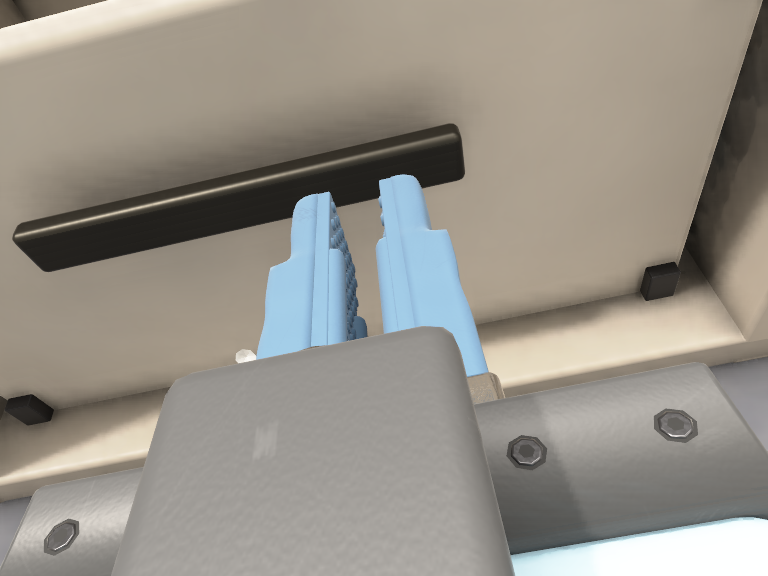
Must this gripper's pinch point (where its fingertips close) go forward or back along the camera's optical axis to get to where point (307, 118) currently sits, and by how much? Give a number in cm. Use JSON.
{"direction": "forward", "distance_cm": 24.0}

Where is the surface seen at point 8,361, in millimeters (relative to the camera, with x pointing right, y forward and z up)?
(-388, 572, -76)

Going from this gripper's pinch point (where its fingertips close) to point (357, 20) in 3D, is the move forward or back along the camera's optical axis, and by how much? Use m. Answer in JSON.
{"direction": "forward", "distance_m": 0.192}

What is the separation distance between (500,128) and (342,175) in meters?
0.135

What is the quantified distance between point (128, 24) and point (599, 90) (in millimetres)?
322

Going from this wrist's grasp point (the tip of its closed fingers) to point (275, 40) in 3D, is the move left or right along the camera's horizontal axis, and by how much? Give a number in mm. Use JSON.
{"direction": "left", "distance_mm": 64}

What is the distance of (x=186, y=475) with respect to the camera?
0.159 ft

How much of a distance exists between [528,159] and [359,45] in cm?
16.7

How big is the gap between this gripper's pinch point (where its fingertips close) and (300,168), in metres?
0.226

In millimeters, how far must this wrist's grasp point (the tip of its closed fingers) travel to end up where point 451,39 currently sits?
259

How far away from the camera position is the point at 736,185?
0.502m

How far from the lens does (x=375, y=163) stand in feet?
1.203

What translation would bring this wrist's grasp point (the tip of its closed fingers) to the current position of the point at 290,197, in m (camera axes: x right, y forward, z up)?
(-0.059, 0.223, 0.045)

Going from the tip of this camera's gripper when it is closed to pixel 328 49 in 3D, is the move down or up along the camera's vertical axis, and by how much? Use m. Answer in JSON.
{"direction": "up", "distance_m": 0.138}

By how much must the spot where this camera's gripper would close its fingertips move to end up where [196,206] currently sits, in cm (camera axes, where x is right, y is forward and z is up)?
(-12.3, 22.0, 3.8)

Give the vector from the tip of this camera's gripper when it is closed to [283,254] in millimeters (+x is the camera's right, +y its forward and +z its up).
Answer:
(-85, 341, 13)

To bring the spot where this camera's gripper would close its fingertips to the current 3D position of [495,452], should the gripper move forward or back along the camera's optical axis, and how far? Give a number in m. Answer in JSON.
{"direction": "back", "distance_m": 0.089}

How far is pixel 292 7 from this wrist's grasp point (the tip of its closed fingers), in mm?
244

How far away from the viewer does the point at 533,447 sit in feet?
0.221

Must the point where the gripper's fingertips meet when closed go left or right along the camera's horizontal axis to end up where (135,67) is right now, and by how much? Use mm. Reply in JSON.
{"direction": "left", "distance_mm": 155}
